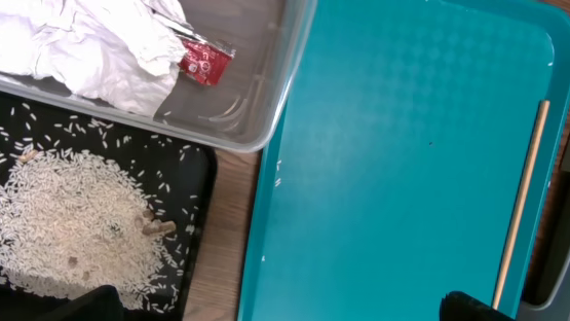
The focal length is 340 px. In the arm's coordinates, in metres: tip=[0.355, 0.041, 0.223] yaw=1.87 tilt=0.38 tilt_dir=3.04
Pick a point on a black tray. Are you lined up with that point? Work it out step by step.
Black tray: pixel (194, 175)
Where the gripper would land: (244, 196)
Error right in the picture: about -0.047 m
Error up in the picture: about 0.020 m
Picture right, in the arm's axes = (cos(yaw), sin(yaw)) = (cos(1.87), sin(1.87)) = (-0.295, 0.956)
Picture up, in the arm's axes = (-sin(yaw), cos(yaw)) = (-0.956, -0.295)
Move = error right * picture right + error up * picture up = -0.047 * (-0.295, 0.956) + 0.020 * (-0.956, -0.295) = (-0.005, -0.051) m
Target = tip + move = (0.355, 0.041) + (-0.005, -0.051) = (0.350, -0.010) m
Length of the move = sqrt((-0.005)^2 + (-0.051)^2) = 0.051 m
Lined up (within 0.02 m)? 0.051 >= 0.02, so no
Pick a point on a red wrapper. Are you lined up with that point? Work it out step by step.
Red wrapper: pixel (204, 64)
Where the gripper would land: (244, 196)
Error right in the picture: about -0.034 m
Error up in the picture: about 0.111 m
Picture right, in the arm's axes = (cos(yaw), sin(yaw)) = (cos(1.87), sin(1.87)) = (-0.295, 0.956)
Picture up, in the arm's axes = (-sin(yaw), cos(yaw)) = (-0.956, -0.295)
Move = error right * picture right + error up * picture up = -0.034 * (-0.295, 0.956) + 0.111 * (-0.956, -0.295) = (-0.096, -0.065) m
Target = tip + move = (0.355, 0.041) + (-0.096, -0.065) = (0.259, -0.024) m
Length of the move = sqrt((-0.096)^2 + (-0.065)^2) = 0.116 m
Lined up (within 0.02 m)? 0.116 >= 0.02, so no
